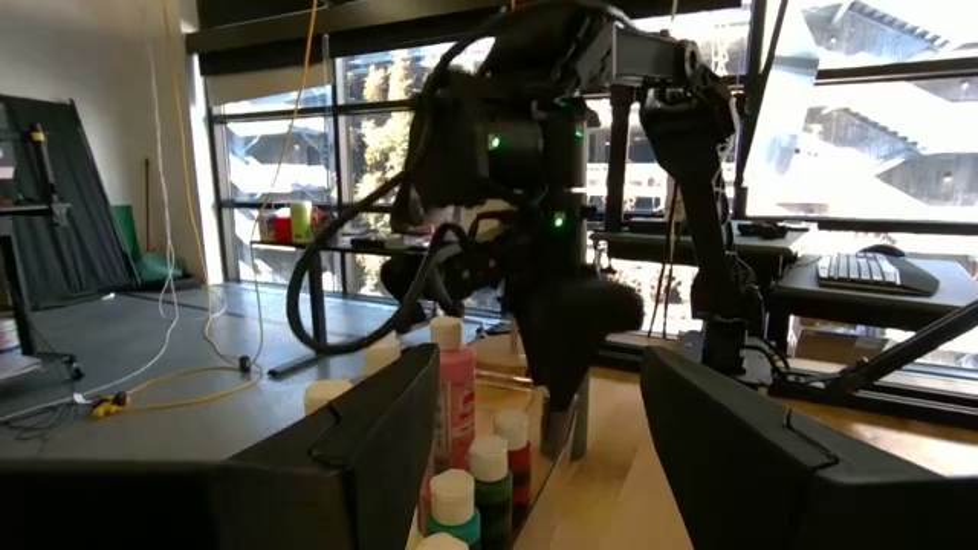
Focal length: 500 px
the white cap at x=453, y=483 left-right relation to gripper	left
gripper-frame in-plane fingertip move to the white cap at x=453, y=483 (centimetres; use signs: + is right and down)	(-4, 17)
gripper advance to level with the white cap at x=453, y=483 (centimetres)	15
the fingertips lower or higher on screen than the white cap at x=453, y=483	higher
